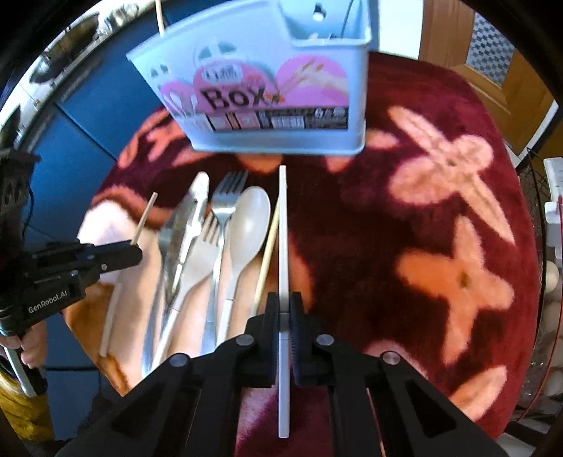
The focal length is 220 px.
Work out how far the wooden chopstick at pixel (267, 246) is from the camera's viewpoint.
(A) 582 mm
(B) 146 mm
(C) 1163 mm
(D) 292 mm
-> B
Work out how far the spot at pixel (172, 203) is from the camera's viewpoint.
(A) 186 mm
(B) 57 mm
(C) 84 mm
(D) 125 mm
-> A
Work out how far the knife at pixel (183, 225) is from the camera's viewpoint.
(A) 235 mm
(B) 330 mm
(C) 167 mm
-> C
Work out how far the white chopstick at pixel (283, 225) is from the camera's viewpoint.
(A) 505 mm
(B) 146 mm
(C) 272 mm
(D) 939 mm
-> B
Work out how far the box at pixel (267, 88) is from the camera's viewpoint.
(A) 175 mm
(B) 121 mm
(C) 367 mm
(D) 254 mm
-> B
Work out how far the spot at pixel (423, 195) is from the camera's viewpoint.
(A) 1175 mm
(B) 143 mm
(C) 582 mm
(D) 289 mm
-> B
